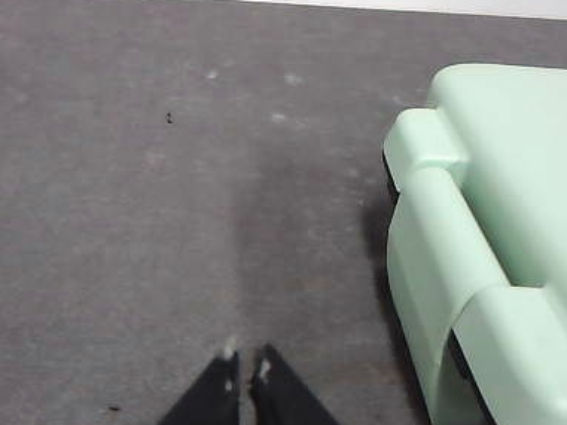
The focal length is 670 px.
Depth order question: does the spot at pixel (x=240, y=272) come after the spot at pixel (x=250, y=95) going away from the camera? -> No
checking depth order, the spot at pixel (x=439, y=419) or the spot at pixel (x=142, y=115) nearer the camera? -> The spot at pixel (x=439, y=419)
So how far away from us is the spot at pixel (x=43, y=23) in this picture? Give it in metres. -> Approximately 0.576 meters
Estimate the real-world distance between the spot at pixel (x=240, y=272) and the spot at pixel (x=142, y=115). Give it in metres. -> Approximately 0.174 meters
Quick one: depth of the spot at pixel (x=332, y=147)? Give it in metres. -> Approximately 0.440 meters
How far off is the spot at pixel (x=305, y=424) from whoever took this picture? Give it in metres. -> Approximately 0.091 meters
